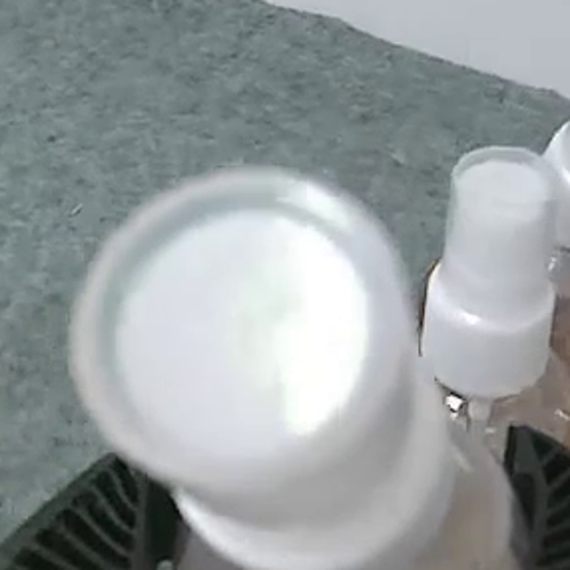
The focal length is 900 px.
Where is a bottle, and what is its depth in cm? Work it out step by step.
Location: (491, 291)
Opposite edges: (425, 308), (556, 295)
Size in the image = √((556 - 425)² + (308 - 295)²) = 132 px
Real size ≈ 2.4 cm
Distance = focal length × real size / size in the image = 900 × 2.4 / 132 = 16.4 cm
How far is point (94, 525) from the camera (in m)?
0.10
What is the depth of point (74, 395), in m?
0.30
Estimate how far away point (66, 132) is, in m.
0.40
